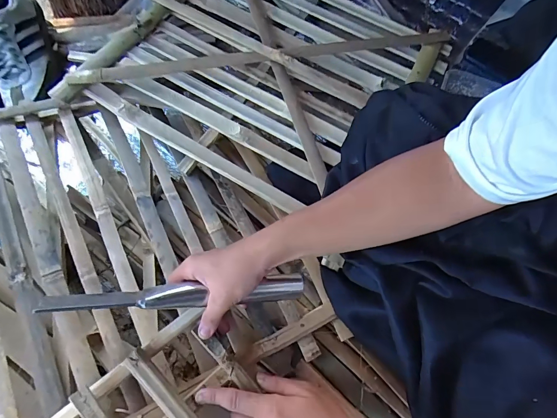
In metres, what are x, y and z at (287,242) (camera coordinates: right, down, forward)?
(0.009, 0.035, 0.344)

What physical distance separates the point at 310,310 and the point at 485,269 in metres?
0.21

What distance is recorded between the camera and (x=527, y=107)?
249 mm

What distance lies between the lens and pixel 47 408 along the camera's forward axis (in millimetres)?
327

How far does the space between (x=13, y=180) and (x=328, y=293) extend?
0.44 meters

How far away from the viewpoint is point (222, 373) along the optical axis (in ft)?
1.17

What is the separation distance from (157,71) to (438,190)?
0.46 metres

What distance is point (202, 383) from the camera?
1.154ft

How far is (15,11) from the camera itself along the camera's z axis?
0.59 metres

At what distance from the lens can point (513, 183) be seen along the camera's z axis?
27.9 cm

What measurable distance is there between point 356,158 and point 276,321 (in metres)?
0.23

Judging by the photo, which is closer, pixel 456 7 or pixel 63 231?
pixel 63 231

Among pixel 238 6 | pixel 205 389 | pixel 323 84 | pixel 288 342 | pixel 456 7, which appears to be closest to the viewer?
pixel 205 389

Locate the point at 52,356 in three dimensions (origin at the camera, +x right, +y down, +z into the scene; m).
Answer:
(-0.242, 0.159, 0.356)

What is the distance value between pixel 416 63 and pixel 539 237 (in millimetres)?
393

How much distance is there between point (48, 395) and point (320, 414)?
0.890ft

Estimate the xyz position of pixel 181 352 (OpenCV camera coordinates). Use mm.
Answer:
(-139, 207, 477)

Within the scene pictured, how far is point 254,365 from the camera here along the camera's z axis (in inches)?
14.75

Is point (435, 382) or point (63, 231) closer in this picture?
point (435, 382)

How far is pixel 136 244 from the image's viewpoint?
47.2 centimetres

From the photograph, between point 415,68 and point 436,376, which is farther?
point 415,68

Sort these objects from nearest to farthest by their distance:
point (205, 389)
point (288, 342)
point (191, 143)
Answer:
point (205, 389) < point (288, 342) < point (191, 143)

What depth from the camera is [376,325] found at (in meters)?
0.39
